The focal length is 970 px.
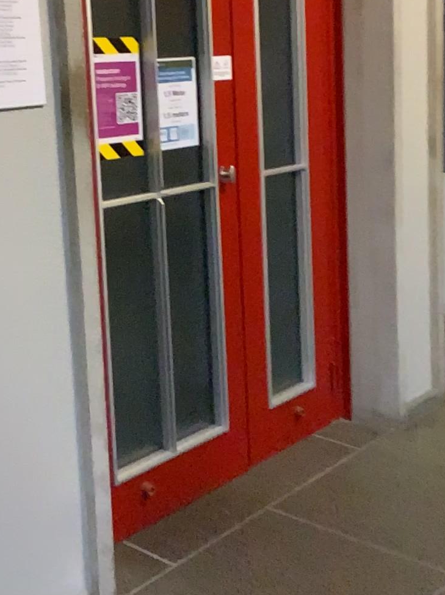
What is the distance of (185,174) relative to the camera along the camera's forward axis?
3.15 m

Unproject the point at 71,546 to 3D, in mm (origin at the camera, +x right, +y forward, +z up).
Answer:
(-402, 2668, -656)

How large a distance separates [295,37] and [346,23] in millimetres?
198

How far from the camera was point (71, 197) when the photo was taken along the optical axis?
244 cm

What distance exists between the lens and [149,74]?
120 inches

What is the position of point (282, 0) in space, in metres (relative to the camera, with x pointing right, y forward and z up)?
(0.22, 3.47, 1.09)

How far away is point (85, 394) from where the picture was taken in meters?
2.60

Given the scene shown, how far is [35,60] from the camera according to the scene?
2.33 m

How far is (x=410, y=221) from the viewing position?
3.82 m

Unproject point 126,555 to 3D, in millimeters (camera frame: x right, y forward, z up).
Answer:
(-288, 3007, -765)

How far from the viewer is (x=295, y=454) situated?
146 inches

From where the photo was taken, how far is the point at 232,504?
11.0 feet

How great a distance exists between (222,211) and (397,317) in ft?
3.11

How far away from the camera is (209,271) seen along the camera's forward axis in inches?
131
